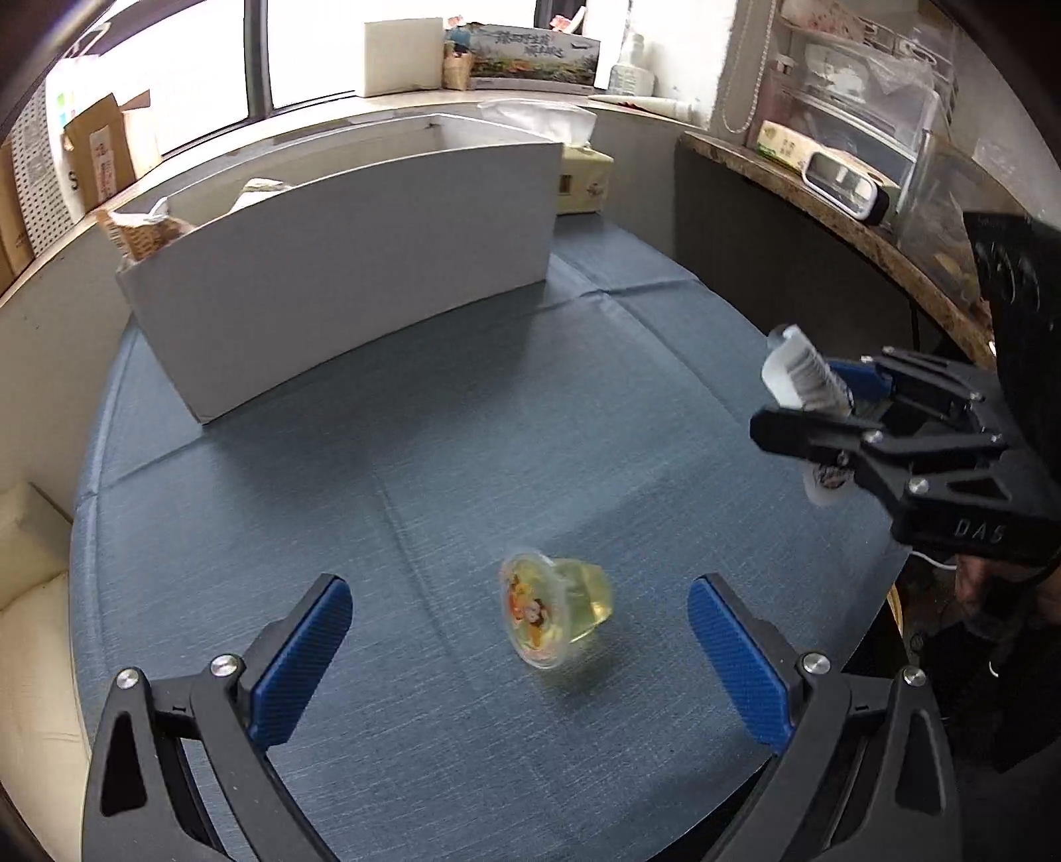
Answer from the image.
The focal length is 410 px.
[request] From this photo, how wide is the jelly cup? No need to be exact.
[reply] 4 cm wide.
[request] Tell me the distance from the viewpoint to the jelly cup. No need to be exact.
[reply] I'd say 13 cm.
